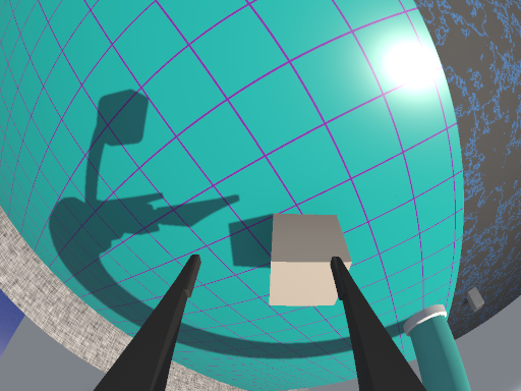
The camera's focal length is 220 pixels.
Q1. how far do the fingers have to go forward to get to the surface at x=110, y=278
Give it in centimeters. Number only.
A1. 10.3

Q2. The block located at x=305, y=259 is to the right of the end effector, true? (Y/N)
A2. Y

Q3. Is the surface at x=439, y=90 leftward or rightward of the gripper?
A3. right

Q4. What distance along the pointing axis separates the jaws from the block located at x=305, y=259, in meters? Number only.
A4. 0.034

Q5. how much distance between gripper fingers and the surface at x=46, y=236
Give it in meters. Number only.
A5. 0.429

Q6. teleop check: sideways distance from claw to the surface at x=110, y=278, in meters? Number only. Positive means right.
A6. -0.253

